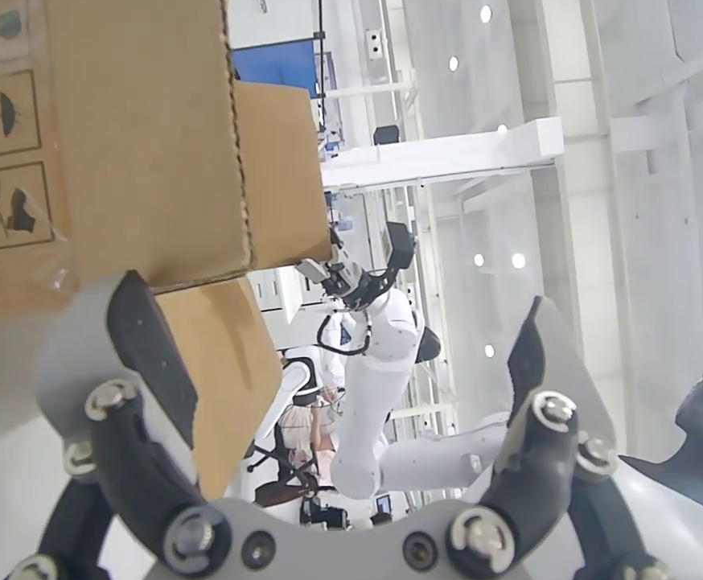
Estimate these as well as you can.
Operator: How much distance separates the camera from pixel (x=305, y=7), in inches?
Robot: 126.8 inches
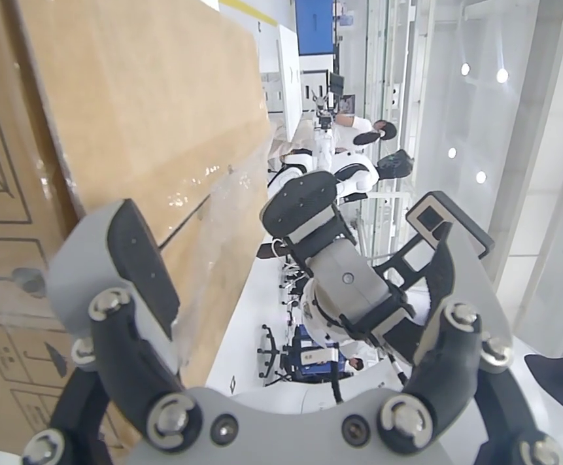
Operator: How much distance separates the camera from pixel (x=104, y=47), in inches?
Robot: 4.3 inches
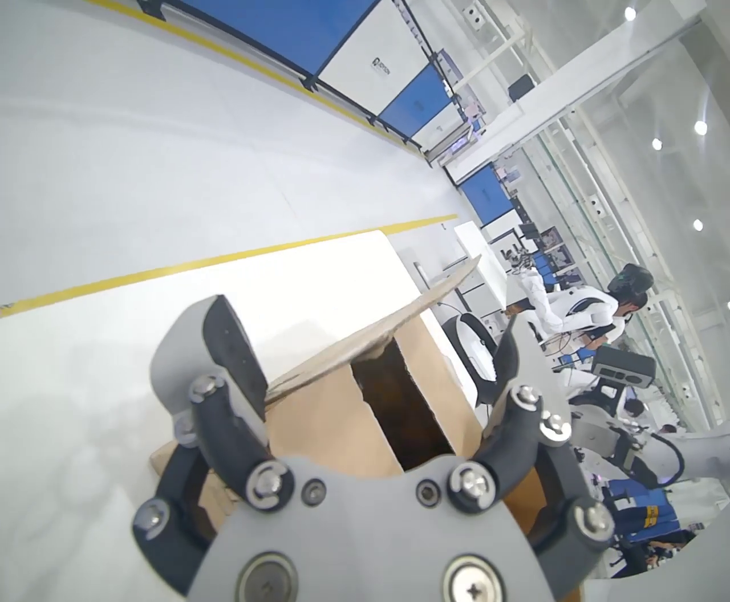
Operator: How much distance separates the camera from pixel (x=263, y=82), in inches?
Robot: 78.5 inches
